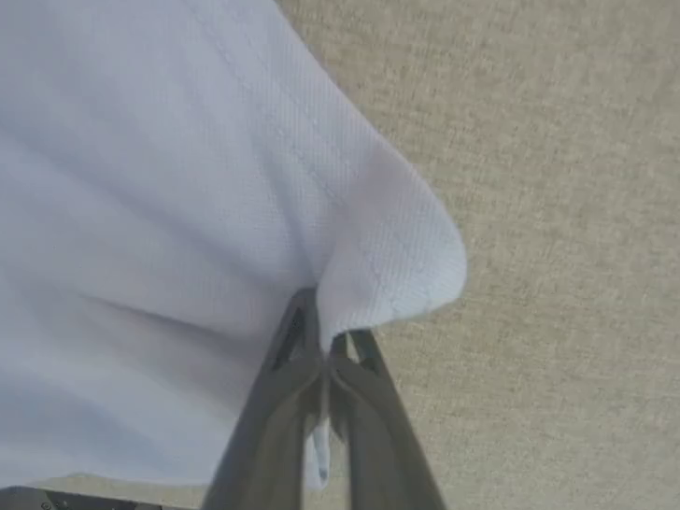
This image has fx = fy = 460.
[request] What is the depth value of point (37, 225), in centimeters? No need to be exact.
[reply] 11 cm
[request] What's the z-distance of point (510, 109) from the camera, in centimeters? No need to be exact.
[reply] 13 cm
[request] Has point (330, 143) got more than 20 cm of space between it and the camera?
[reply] no
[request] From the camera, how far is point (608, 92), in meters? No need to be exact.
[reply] 0.13 m
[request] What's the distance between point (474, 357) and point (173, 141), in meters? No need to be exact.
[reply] 0.11 m
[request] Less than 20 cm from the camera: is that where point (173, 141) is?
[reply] yes
